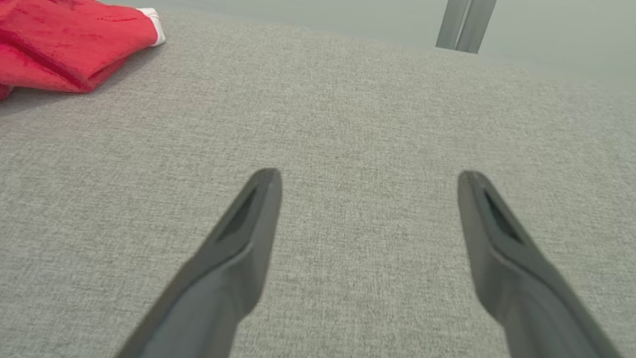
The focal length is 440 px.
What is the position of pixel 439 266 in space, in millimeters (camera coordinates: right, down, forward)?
(58, 42, 207)

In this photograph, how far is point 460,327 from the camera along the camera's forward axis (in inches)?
7.33

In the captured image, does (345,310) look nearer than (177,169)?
Yes

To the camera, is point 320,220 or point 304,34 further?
point 304,34

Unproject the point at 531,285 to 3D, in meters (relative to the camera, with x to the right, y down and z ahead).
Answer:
(0.036, 0.018, 0.072)

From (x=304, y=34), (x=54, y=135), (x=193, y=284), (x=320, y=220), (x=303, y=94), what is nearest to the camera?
(x=193, y=284)

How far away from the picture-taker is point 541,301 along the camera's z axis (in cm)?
7.0

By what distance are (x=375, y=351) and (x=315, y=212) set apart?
0.247 feet

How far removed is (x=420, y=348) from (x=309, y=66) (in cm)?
23.1

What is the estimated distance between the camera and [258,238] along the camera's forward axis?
0.085 m

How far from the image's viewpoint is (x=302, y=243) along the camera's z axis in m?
0.211

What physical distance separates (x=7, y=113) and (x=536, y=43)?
72.7cm

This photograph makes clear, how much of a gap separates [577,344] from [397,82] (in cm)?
29.1

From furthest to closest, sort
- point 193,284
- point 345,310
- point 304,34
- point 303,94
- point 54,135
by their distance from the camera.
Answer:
point 304,34 > point 303,94 > point 54,135 > point 345,310 > point 193,284

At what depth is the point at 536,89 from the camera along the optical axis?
35.8cm

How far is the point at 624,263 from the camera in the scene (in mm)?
216

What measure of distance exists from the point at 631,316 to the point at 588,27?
64.4 cm

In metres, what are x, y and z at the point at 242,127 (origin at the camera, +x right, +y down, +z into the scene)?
(-0.045, -0.032, 0.271)

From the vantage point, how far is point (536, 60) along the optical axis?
717 mm

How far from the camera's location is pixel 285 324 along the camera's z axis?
7.20 inches

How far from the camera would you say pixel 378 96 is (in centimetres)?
31.4

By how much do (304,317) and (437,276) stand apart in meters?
0.065

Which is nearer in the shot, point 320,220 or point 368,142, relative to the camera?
point 320,220
